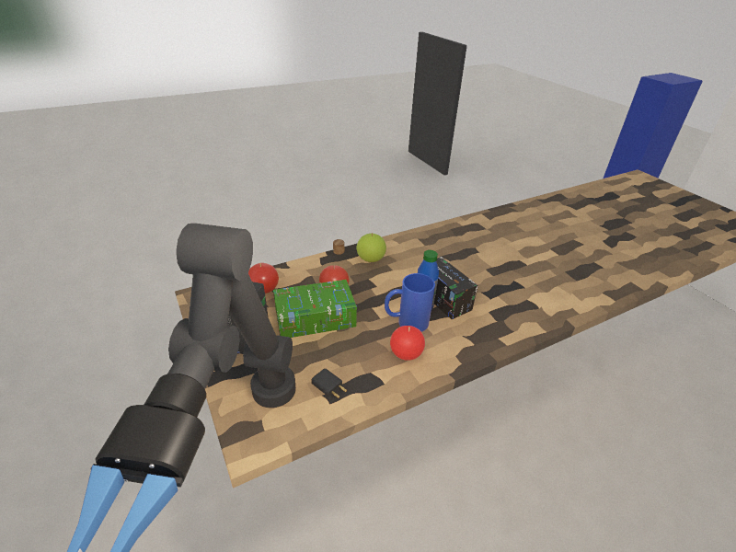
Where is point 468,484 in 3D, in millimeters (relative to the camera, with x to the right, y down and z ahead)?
(314, 649, 1387)

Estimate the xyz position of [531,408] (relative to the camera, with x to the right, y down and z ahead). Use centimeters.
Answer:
(59.3, 48.3, 161.8)

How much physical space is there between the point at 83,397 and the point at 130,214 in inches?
53.29

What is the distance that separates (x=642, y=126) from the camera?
7.464ft

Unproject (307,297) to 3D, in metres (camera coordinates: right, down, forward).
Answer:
(-0.132, 0.047, 0.975)

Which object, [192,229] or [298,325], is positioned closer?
[192,229]

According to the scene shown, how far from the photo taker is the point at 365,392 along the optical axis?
85.1cm

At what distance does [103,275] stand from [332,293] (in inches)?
66.04

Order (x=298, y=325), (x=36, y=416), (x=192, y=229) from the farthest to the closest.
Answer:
(x=36, y=416) → (x=298, y=325) → (x=192, y=229)

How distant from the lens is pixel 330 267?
105.9cm

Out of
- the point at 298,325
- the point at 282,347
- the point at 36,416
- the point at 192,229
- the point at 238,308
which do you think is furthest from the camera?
the point at 36,416

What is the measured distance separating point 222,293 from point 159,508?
233 millimetres

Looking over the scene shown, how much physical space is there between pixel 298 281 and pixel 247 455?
0.474 metres

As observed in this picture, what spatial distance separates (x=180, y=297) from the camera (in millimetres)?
1054

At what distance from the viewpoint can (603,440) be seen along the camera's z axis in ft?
5.004

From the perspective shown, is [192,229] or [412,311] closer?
[192,229]

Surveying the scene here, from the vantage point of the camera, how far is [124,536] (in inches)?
15.63

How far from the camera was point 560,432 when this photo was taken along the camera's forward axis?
60.75 inches

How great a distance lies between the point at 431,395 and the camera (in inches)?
34.23

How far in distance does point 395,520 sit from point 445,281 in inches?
29.88

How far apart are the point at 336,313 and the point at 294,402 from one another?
0.210 m

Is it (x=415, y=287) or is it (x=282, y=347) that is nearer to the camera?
(x=282, y=347)

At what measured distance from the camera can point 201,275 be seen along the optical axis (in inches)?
20.69
